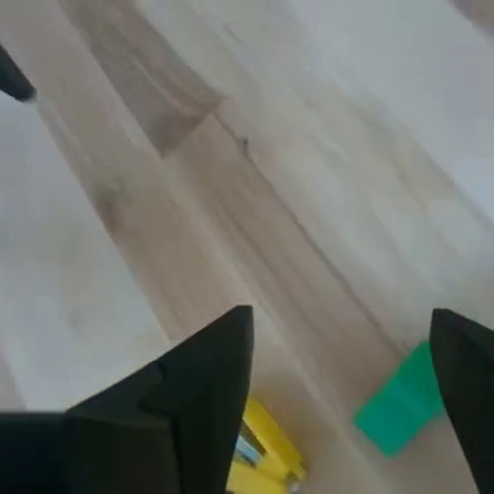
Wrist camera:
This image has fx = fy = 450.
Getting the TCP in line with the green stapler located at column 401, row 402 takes 20 mm right and 38 mm down.
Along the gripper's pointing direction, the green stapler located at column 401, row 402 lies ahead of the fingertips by 18 mm.
